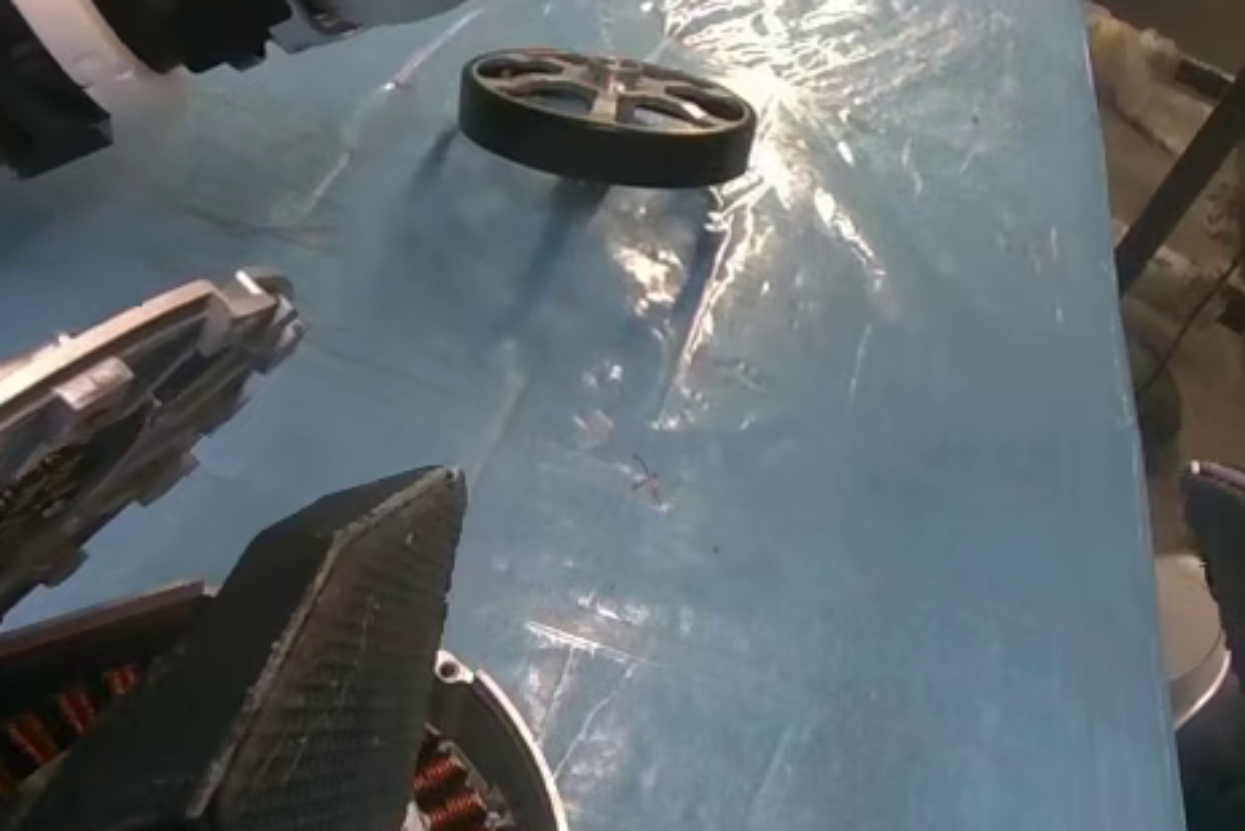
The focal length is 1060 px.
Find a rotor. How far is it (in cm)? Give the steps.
Pixel: (609, 114)
Edges: (460, 101), (753, 139)
Size in pixels = sqrt((753 - 460)^2 + (139 - 101)^2) = 295 px
Physical size: about 7.6 cm
Distance = focal length * physical size / size in pixels = 1060 * 7.6 / 295 = 27.3 cm
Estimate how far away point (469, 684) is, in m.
0.154
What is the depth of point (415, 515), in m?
0.090
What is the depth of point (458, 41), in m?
0.335
